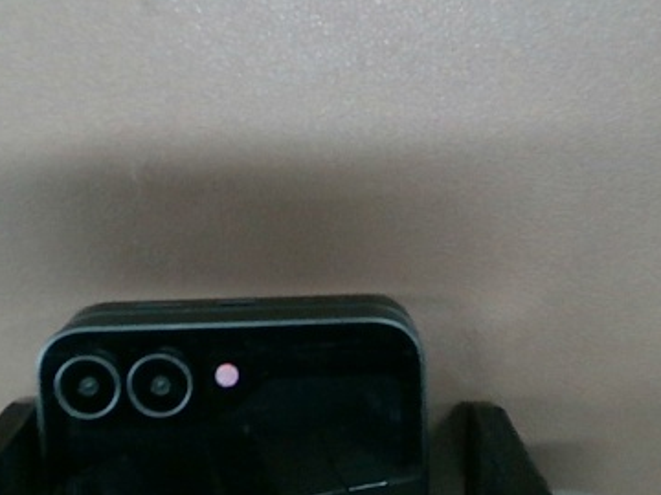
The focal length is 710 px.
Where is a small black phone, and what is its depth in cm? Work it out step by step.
Location: (234, 442)
Edge pixels: (43, 440), (425, 440)
Apparent span = 425 − 43 = 382 px
Actual span ≈ 7.0 cm
Depth = focal length × actual span / apparent span = 710 × 7.0 / 382 = 13.0 cm
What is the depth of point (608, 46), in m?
0.14
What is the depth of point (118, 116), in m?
0.14
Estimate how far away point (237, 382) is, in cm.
13.0
